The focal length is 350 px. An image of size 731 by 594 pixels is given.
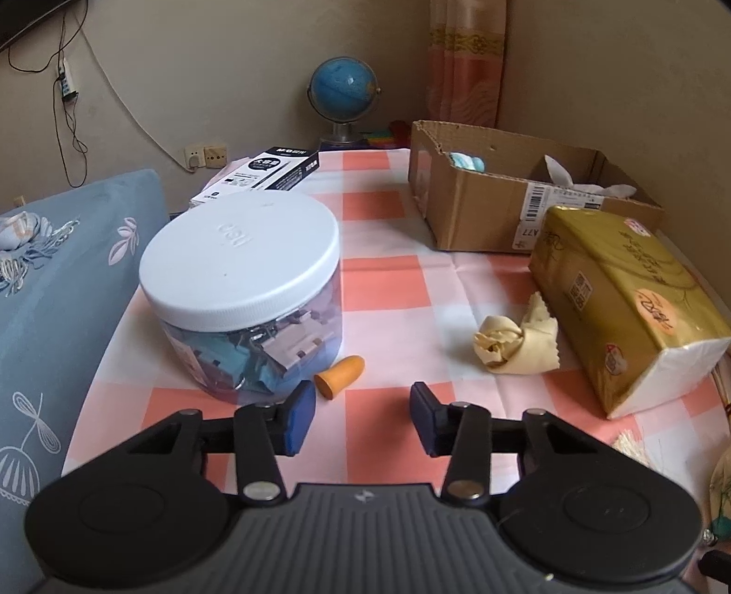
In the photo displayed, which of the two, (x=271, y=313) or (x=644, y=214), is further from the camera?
(x=644, y=214)

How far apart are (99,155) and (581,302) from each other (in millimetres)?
1638

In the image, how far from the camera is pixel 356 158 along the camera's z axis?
419 mm

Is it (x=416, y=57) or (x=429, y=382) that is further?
(x=416, y=57)

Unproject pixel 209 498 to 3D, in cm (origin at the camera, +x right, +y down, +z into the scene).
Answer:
(-3.0, 3.8, 5.3)

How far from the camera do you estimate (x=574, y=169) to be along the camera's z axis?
34.1 centimetres

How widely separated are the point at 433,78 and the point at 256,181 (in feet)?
2.44

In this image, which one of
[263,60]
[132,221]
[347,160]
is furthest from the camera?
[263,60]

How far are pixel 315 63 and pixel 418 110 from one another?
1.357ft

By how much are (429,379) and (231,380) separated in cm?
10.2

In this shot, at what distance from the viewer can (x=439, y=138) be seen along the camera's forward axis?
12.96 inches

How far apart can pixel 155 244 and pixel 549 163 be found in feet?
1.24

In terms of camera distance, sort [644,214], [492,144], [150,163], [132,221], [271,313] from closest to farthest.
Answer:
[271,313] < [644,214] < [492,144] < [132,221] < [150,163]

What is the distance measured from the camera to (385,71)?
104.4 centimetres

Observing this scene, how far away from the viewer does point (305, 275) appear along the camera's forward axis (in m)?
0.14

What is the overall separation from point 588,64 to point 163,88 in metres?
1.31

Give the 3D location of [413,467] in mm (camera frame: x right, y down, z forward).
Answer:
(22, 77, 144)

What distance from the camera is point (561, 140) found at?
55.4 centimetres

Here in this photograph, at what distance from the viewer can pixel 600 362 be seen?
16.3 centimetres

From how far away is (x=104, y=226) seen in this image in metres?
0.54

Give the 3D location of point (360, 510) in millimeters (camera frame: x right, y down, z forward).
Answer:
(-1, 38, 54)

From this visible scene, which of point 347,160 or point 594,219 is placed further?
point 347,160

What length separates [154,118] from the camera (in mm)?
1025
